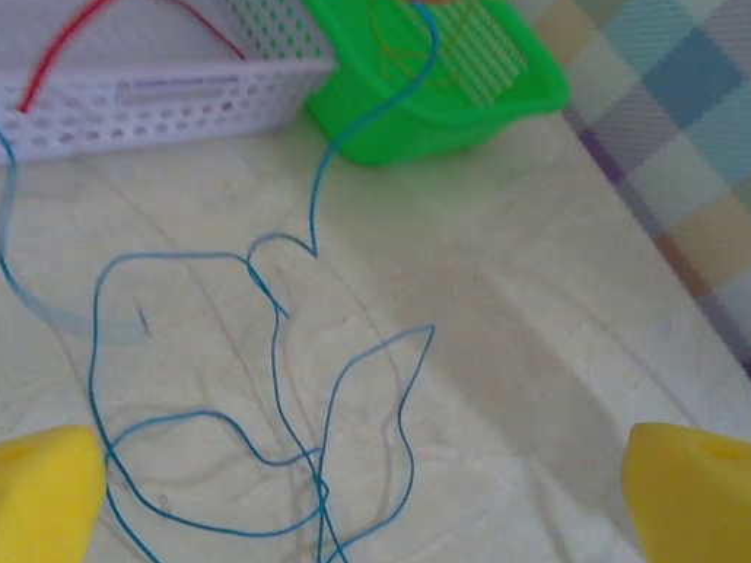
lateral correction for the white basket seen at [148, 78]:
Left 0.115 m
forward gap from the gripper tips along the tool axis to the white basket:
0.251 m
